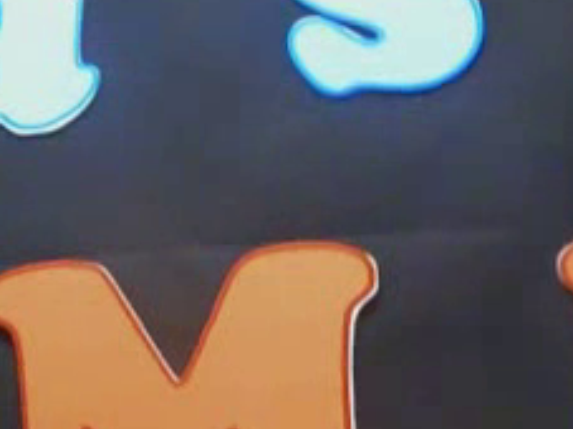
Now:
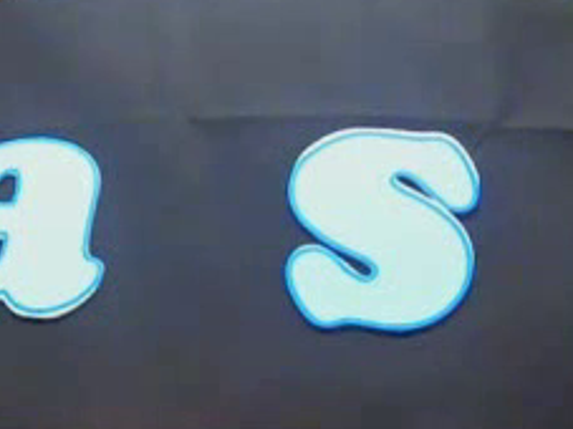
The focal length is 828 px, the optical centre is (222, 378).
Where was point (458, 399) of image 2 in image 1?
[489, 154]
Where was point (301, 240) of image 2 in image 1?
[299, 14]
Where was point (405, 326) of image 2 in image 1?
[422, 84]
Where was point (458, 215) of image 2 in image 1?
out of view
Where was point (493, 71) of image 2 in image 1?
out of view
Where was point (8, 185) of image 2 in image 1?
out of view
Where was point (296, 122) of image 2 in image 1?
out of view
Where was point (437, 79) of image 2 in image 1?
out of view
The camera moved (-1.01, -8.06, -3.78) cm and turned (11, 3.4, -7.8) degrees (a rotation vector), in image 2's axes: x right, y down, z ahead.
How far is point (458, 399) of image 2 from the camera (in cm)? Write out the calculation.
In image 1: (489, 154)
Lens distortion: too large to triangulate
Depth by eye: about 77.8 cm
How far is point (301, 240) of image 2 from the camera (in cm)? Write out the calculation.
In image 1: (299, 14)
Lens distortion: too large to triangulate
Depth by eye: about 84.6 cm
